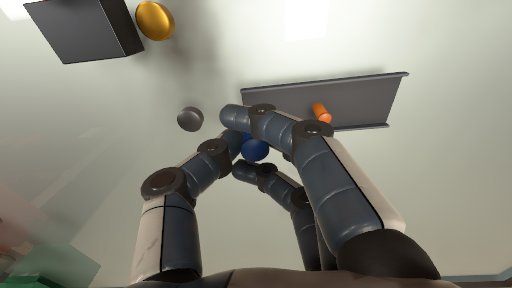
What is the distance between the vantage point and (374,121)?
0.333 metres

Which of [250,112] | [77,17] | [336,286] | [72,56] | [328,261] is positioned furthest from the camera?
[72,56]

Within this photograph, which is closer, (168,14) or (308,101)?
(168,14)

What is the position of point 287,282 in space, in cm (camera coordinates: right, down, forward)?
(0.6, 2.5, 3.3)

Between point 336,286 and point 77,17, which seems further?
point 77,17

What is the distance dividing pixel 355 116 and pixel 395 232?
33.1 centimetres

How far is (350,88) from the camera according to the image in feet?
0.974

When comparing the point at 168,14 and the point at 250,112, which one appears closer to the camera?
the point at 250,112

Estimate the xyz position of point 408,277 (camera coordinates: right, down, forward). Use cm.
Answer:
(2.8, 2.4, 3.3)

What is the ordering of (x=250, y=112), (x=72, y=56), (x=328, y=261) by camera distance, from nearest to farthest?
(x=328, y=261) < (x=250, y=112) < (x=72, y=56)

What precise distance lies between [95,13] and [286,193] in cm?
28.8

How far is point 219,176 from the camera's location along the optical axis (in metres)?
0.115

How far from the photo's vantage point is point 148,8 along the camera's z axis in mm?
228

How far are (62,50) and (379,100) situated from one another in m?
0.468

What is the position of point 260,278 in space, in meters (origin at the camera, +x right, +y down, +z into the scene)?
(0.001, 0.026, 0.035)

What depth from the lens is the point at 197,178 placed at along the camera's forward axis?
97 millimetres

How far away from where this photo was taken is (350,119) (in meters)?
0.330

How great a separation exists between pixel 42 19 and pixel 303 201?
0.346 m

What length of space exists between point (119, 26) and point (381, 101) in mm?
403

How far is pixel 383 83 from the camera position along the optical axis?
11.49 inches

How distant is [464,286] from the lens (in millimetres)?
822

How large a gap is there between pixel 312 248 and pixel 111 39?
30.4 centimetres

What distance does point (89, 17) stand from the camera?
0.686 ft
